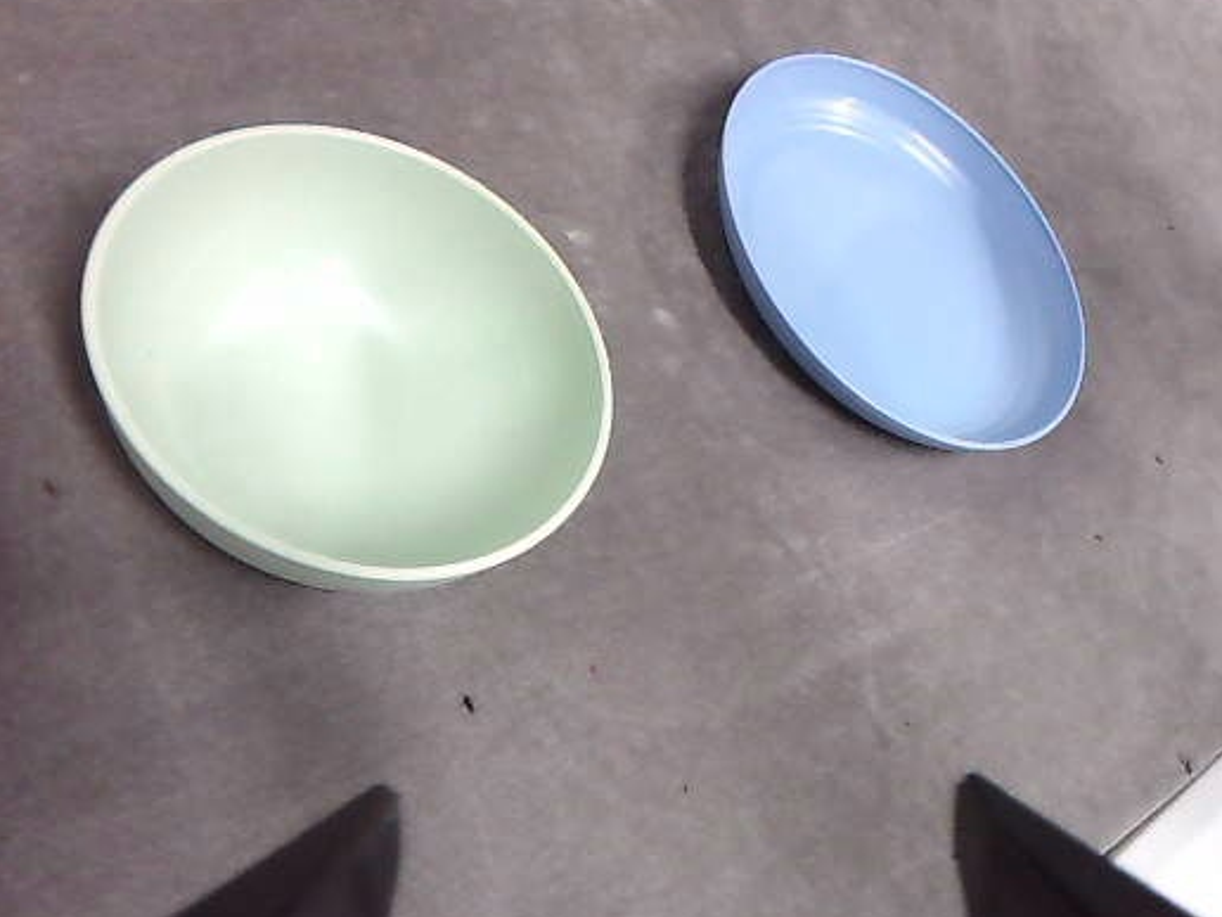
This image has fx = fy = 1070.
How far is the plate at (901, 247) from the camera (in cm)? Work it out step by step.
Real span ~ 19.8 cm
Edges: (750, 74), (1040, 437)
Span in pixels = sqrt((1040 - 750)**2 + (437 - 74)**2) = 465 px
Depth = focal length * real span / span in pixels = 1070 * 19.8 / 465 = 45.6 cm
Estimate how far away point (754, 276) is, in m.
0.415
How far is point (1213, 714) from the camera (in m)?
0.489
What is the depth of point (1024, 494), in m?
0.485
